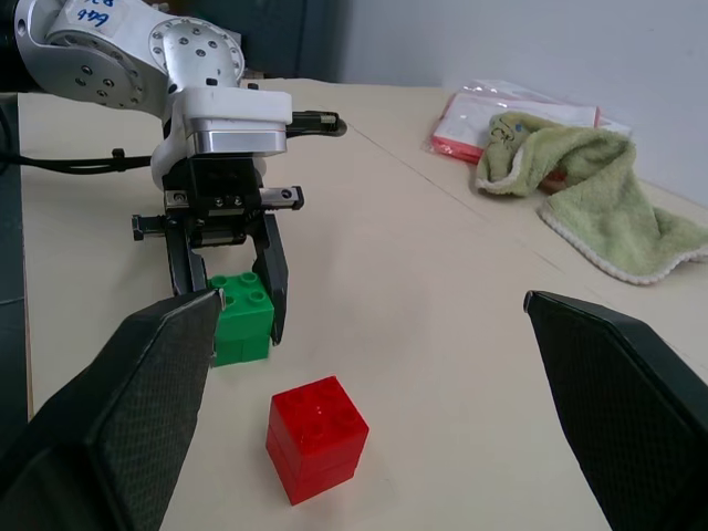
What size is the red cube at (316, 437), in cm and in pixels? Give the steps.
Actual size ≈ 4.7 cm
Endpoints: (294, 388), (338, 483)
Size in the image = √((338 - 294)² + (483 - 388)²) = 105 px
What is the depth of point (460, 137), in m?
0.609
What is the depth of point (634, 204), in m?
0.500
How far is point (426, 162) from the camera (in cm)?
56.1
